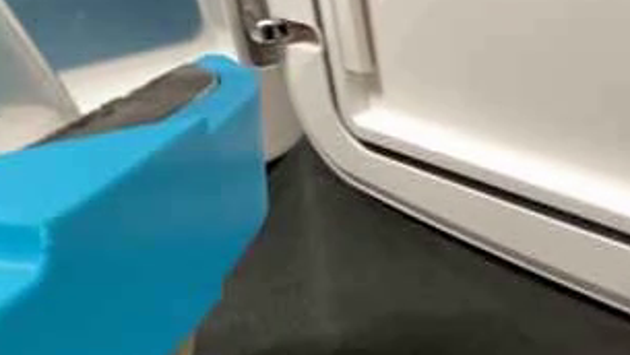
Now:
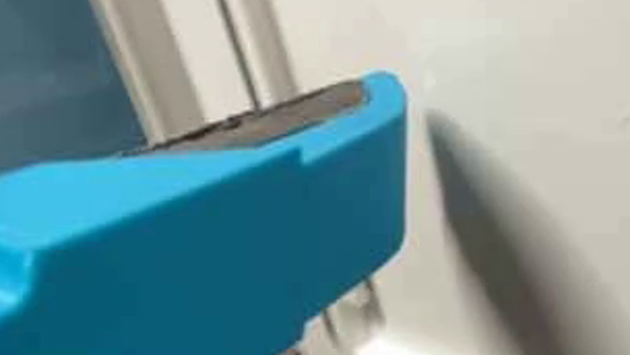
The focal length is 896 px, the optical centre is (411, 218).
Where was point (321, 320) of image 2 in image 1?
[326, 91]
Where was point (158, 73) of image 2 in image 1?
out of view
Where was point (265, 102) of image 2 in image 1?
out of view
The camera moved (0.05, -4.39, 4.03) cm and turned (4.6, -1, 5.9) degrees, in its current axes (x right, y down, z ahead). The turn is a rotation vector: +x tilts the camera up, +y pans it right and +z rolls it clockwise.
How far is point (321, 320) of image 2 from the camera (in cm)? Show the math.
In image 1: (326, 91)
Lens distortion: small
Corrected for the turn = (326, 91) rotated by (-4.6, 1, -5.9) degrees = (334, 172)
Shift in y = 172 - 320 = -148 px
Pixels from centre = 172 - 218 = -46 px
Depth = (focal length · move down - pixels from centre · move ahead) / shift = (896 · (-4.39) - (-46) · 4.03) / (-148) = (-3933.44 - (-185.38)) / (-148) = -3748.06 / (-148) = 25.3 cm
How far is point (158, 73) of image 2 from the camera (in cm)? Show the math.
In image 1: out of view, so can't triangulate
Depth ≈ 24.4 cm
